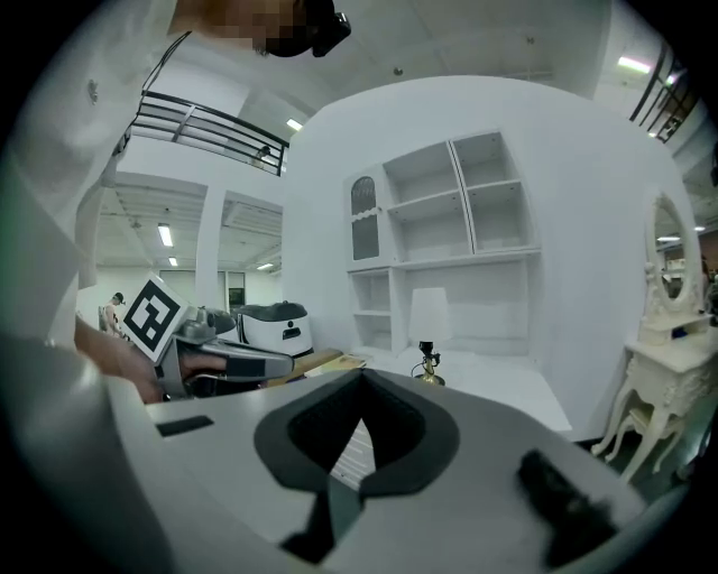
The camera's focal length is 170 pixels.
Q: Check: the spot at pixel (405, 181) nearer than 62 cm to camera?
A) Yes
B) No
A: B)
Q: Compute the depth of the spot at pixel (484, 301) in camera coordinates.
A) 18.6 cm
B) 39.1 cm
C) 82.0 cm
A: C)
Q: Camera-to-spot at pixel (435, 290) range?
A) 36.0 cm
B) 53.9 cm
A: B)
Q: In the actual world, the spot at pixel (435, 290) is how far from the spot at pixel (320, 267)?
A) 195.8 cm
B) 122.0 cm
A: B)
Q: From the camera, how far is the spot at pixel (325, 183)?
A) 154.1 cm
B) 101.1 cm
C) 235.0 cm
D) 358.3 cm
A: A)
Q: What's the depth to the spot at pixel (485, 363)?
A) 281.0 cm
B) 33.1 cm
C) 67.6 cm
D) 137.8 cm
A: C)
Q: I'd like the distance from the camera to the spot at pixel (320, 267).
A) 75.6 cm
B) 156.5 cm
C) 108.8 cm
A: B)
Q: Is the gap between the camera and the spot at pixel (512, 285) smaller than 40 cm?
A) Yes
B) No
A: B)
